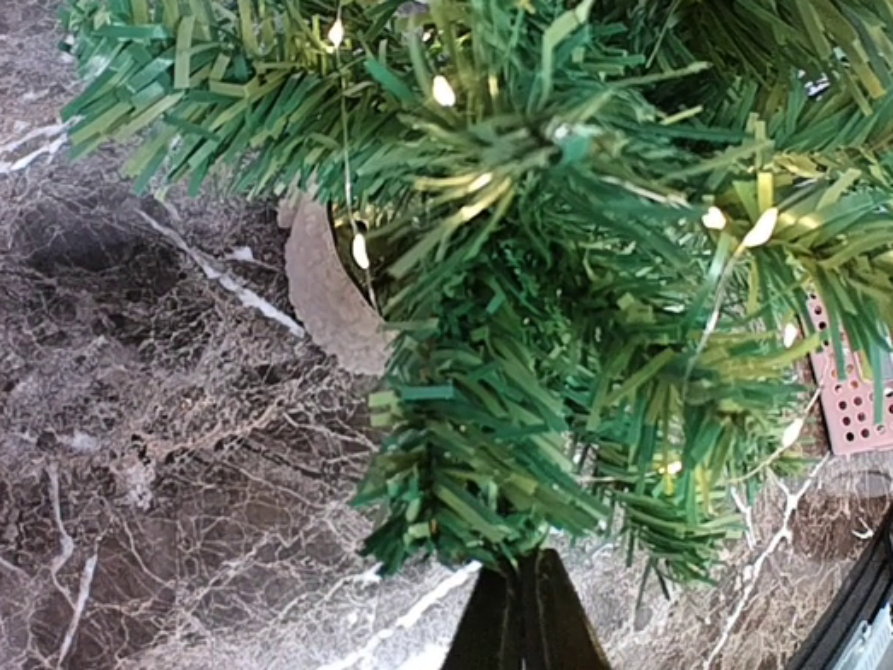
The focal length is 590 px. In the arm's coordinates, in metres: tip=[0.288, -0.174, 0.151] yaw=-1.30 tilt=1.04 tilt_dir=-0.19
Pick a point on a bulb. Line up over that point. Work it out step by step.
Bulb: pixel (443, 89)
Where the gripper would land: (295, 543)
Error right in the picture ~ -0.040 m (measured in the arm's xy plane; from this camera angle, the point appears right of the landing spot)
Error up in the picture ~ 0.057 m
Picture right, in the arm's axes = (cos(yaw), sin(yaw)) = (cos(-1.30), sin(-1.30)) = (0.267, -0.964)
Picture up, in the arm's axes = (-sin(yaw), cos(yaw)) = (0.964, 0.267)
Move = error right * picture right + error up * picture up = -0.040 * (0.267, -0.964) + 0.057 * (0.964, 0.267) = (0.044, 0.054) m
Goal = tip + move = (0.288, -0.174) + (0.044, 0.054) = (0.332, -0.120) m
Length of the move = sqrt(0.044**2 + 0.054**2) = 0.070 m
Already lined up (within 0.02 m)? 0.070 >= 0.02, so no
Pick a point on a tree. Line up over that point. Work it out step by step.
Tree: pixel (707, 24)
Where the gripper would land: (295, 543)
Error right in the picture ~ -0.006 m (measured in the arm's xy plane; from this camera angle, the point appears right of the landing spot)
Error up in the picture ~ 0.077 m
Picture right, in the arm's axes = (cos(yaw), sin(yaw)) = (cos(-1.30), sin(-1.30)) = (0.267, -0.964)
Picture up, in the arm's axes = (-sin(yaw), cos(yaw)) = (0.964, 0.267)
Move = error right * picture right + error up * picture up = -0.006 * (0.267, -0.964) + 0.077 * (0.964, 0.267) = (0.073, 0.026) m
Goal = tip + move = (0.288, -0.174) + (0.073, 0.026) = (0.361, -0.148) m
Length of the move = sqrt(0.073**2 + 0.026**2) = 0.077 m
Already lined up (within 0.02 m)? 0.077 >= 0.02, so no
